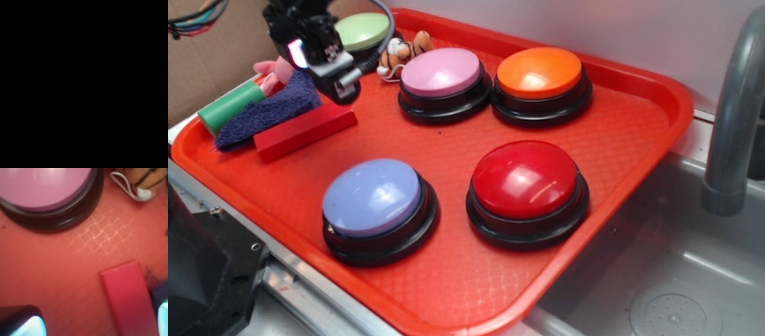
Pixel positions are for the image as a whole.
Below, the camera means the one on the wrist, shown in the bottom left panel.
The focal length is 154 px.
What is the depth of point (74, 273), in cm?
12.1
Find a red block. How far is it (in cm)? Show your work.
Position in the image: (131, 319)
Opposite edges: (117, 325), (154, 313)
Size in pixels = √((154 − 117)² + (325 − 313)²) = 39 px
Actual size ≈ 2.8 cm
Distance = focal length × actual size ÷ size in pixels = 154 × 2.8 ÷ 39 = 11.1 cm
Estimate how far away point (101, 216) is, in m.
0.124
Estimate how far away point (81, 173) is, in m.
0.092
